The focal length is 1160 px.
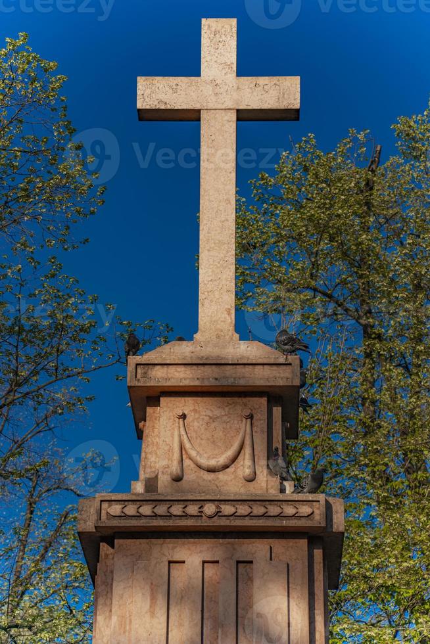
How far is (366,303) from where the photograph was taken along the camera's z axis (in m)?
25.0

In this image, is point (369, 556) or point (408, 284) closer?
point (369, 556)

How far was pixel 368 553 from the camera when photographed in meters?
19.1

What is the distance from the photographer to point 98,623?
365 inches

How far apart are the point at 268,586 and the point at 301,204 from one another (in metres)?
17.6

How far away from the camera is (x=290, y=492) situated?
958cm

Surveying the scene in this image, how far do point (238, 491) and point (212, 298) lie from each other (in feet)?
6.10

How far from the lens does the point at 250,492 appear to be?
9.47m

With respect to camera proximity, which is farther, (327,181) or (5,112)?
(327,181)

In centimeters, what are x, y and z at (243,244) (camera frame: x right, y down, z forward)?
(63, -171, 2542)

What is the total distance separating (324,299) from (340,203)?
2.16 metres

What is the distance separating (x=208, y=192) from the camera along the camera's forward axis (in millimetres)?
10742

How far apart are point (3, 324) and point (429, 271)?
29.4 feet

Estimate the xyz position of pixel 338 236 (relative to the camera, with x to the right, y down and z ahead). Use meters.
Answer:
(2.70, -1.88, 25.28)

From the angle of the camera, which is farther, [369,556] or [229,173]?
[369,556]

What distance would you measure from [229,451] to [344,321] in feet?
51.7

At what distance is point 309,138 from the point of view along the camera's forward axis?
26.3 meters

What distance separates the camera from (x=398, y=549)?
18.7 m

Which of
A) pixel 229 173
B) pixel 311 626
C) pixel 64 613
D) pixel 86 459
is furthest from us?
pixel 86 459

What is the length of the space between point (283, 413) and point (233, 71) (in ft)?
11.4

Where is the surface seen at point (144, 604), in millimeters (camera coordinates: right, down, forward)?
(-558, 2234, 9117)

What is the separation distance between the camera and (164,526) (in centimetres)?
922

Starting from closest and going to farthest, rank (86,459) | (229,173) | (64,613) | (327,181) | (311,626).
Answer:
(311,626)
(229,173)
(64,613)
(86,459)
(327,181)
